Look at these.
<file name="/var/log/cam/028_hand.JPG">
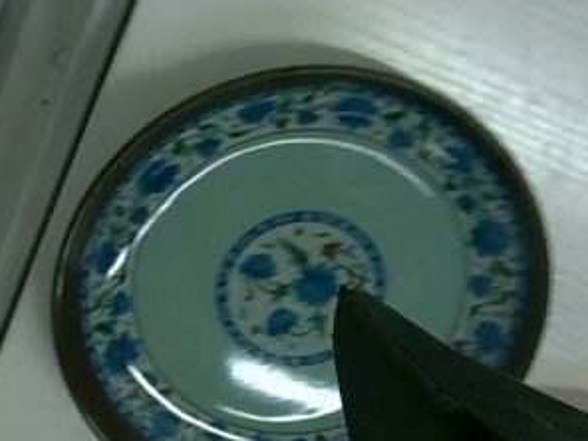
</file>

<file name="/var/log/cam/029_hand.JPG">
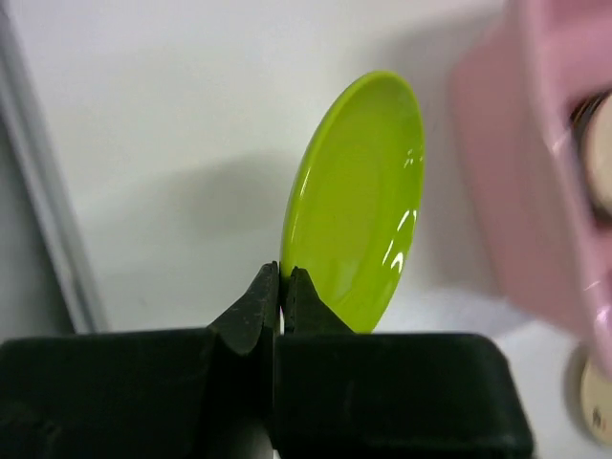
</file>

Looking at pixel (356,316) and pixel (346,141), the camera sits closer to pixel (346,141).
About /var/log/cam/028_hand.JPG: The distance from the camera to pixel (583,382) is 281 millimeters.
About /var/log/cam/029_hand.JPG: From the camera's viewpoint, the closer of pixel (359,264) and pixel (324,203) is pixel (324,203).
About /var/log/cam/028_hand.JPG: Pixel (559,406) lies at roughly 93 millimeters from the camera.
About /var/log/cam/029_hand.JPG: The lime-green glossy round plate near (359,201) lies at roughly 205 millimeters from the camera.
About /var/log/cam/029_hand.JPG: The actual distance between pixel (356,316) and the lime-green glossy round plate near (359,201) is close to 65 millimeters.
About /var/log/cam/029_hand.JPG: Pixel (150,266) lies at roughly 339 millimeters from the camera.
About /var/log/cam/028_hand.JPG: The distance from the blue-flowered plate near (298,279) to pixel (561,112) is 93 millimeters.
